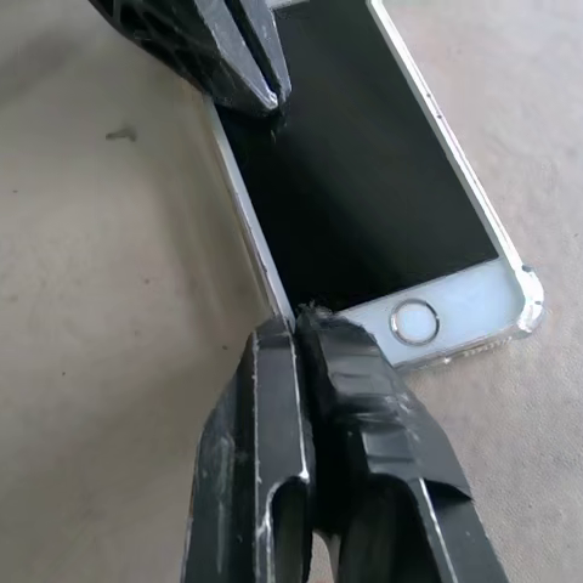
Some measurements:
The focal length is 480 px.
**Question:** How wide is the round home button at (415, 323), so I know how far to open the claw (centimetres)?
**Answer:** 1.0 cm

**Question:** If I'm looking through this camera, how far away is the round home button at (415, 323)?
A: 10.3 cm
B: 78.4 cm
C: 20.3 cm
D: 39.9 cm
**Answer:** A

